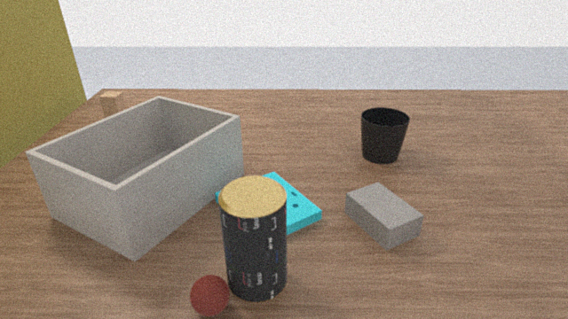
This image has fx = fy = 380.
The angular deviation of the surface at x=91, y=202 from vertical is 0 deg.
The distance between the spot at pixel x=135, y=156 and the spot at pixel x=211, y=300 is 338 mm.
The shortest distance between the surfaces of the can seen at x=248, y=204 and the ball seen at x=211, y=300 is 5 mm.
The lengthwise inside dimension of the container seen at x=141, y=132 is 208 mm.
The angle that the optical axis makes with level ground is 30 deg.
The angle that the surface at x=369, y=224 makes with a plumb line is 0 deg.
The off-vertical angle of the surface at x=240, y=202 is 90 deg.
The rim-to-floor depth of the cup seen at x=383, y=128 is 73 mm.
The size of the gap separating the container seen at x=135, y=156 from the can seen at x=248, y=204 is 110 mm.
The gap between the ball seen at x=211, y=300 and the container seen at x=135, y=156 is 102 mm.
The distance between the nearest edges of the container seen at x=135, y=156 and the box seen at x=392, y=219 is 180 mm.
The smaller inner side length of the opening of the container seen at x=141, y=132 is 154 mm.
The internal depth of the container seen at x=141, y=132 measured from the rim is 97 mm.
